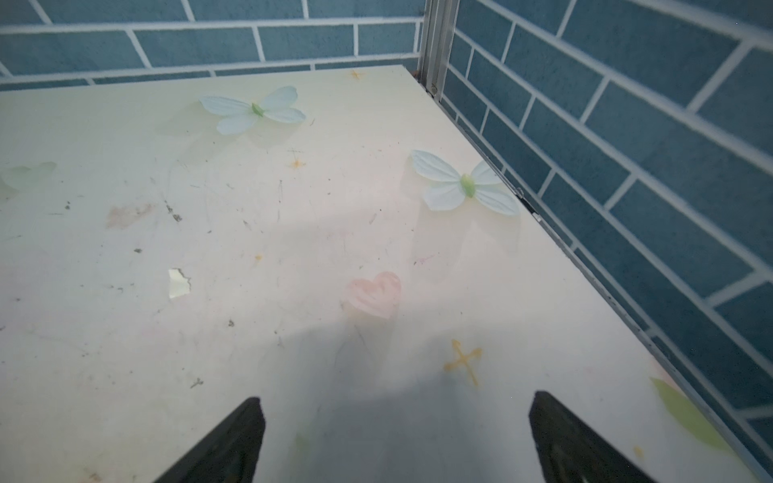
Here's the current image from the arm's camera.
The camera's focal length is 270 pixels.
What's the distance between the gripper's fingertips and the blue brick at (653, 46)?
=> 285 mm
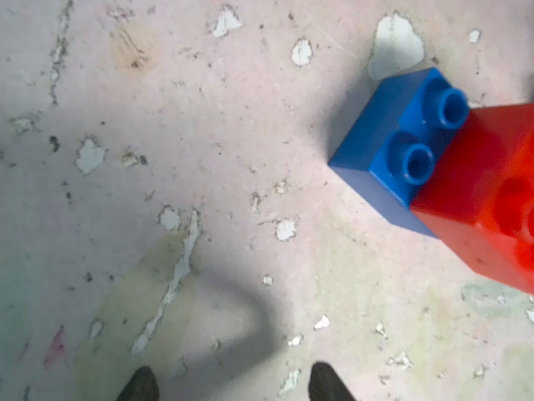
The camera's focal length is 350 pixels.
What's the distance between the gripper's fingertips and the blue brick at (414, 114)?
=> 79 mm
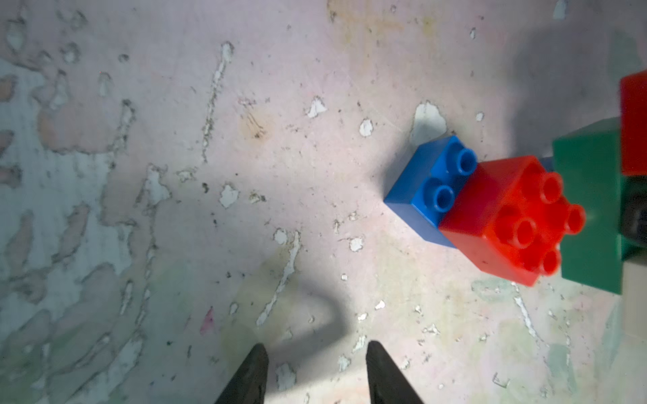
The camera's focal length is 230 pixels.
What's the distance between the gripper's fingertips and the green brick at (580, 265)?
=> 128 mm
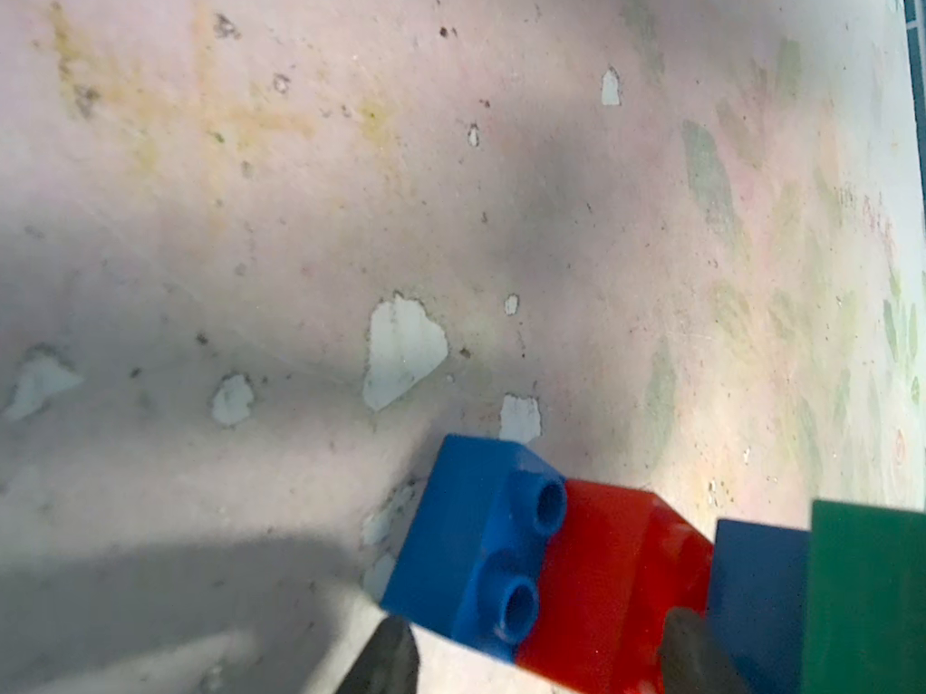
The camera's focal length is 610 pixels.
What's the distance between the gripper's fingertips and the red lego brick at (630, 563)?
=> 17 mm
